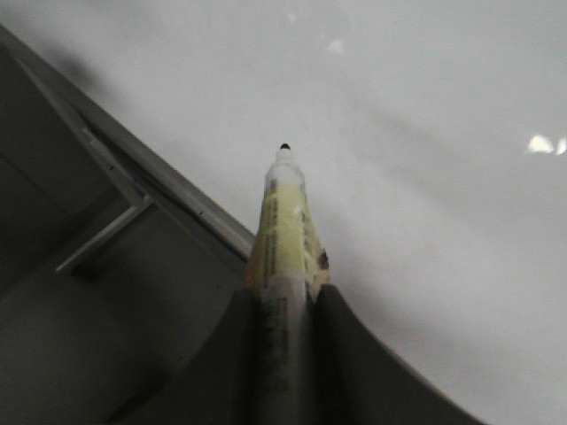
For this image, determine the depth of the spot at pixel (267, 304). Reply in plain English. Somewhere near 10.9 cm.
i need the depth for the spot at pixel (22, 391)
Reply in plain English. Approximately 112.6 cm.
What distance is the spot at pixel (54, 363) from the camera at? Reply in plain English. Around 115.6 cm.
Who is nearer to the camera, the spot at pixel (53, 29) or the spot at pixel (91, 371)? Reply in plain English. The spot at pixel (53, 29).
